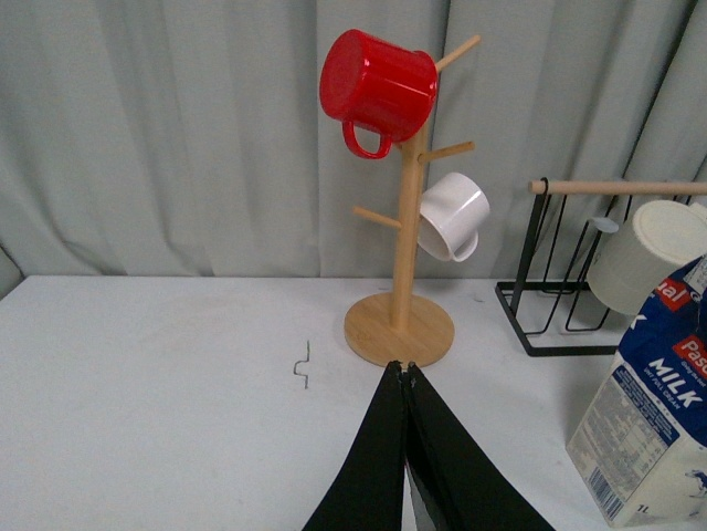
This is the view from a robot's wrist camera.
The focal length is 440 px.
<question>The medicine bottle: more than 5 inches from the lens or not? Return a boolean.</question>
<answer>I don't see a medicine bottle.</answer>
